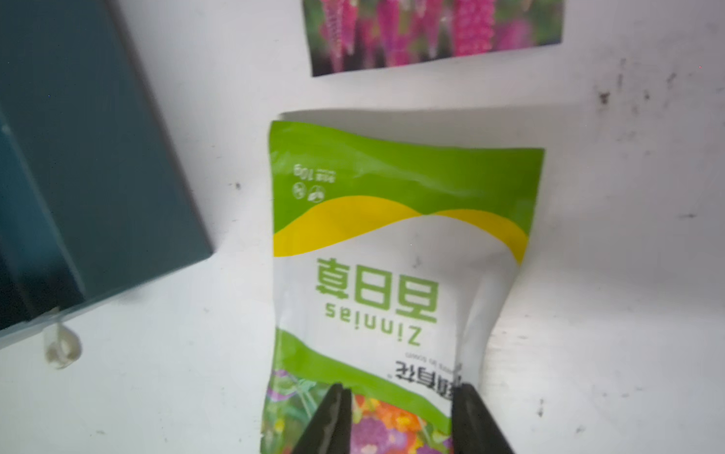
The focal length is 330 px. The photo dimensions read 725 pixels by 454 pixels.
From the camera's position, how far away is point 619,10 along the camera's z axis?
0.10 metres

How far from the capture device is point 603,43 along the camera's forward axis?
10.1cm

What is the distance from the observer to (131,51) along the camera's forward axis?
18.0cm

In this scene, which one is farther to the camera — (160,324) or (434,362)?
(160,324)

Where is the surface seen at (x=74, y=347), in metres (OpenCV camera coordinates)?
(-0.153, 0.060, 0.193)

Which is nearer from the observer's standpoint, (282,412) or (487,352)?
(487,352)

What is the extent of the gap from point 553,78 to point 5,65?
0.666ft

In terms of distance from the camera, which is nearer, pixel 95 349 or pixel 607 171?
pixel 607 171

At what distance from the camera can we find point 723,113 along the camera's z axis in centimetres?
9.4

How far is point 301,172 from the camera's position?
0.15m

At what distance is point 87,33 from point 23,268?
0.18 m

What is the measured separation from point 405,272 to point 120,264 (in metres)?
0.12

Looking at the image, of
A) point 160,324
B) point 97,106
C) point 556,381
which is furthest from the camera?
point 160,324

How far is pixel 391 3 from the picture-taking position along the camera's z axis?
12.4 cm

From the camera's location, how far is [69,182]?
14.0 cm

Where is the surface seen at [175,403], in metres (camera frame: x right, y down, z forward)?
(-0.115, 0.103, 0.221)

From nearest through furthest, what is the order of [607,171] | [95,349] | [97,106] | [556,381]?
[607,171] → [556,381] → [97,106] → [95,349]

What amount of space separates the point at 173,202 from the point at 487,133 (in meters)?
0.15

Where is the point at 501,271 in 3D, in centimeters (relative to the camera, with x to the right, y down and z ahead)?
(5.5, 1.6, 12.4)

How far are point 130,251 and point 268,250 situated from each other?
5.6cm

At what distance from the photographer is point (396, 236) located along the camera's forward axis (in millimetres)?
134

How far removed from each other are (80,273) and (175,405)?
12.4cm

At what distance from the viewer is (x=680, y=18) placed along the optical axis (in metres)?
0.09
